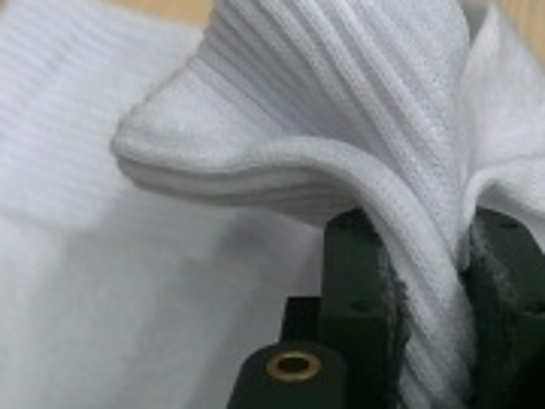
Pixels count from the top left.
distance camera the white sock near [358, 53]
The white sock near [358, 53] has a depth from the camera of 3.8 inches.

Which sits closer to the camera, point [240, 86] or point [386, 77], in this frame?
Of point [240, 86] and point [386, 77], the one in front from the camera's view is point [386, 77].

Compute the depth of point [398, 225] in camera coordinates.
From the viewpoint of this photo, point [398, 225] is 3.7 inches away.

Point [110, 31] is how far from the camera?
As far as I can tell, point [110, 31] is 7.5 inches from the camera.

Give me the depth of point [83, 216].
Point [83, 216] lies at roughly 6.4 inches from the camera.

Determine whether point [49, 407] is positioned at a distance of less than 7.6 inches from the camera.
yes

